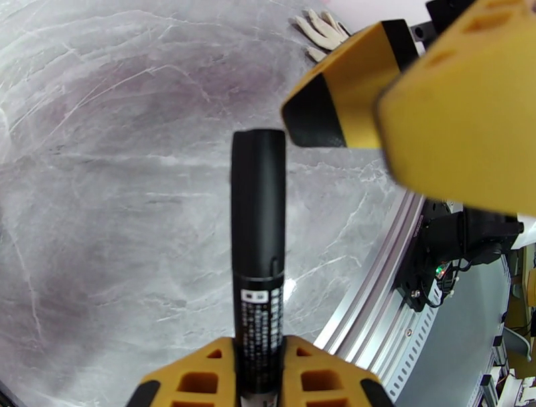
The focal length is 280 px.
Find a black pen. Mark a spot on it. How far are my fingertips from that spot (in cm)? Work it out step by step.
Where the fingertips would meet: at (268, 348), depth ≈ 9.0 cm
Black pen: at (259, 156), depth ≈ 6.5 cm
Ahead = object depth − fingertip depth = 6.5 − 9.0 = -2.5 cm
Right of the fingertips ≈ -0.3 cm
Down from the fingertips ≈ -6.1 cm
Straight-line distance = √(ahead² + right² + down²) = √((-2.5)² + (-0.3)² + (-6.1)²) = 6.6 cm
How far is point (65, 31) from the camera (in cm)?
18.9
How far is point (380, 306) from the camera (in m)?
0.280
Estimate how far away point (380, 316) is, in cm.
27.7
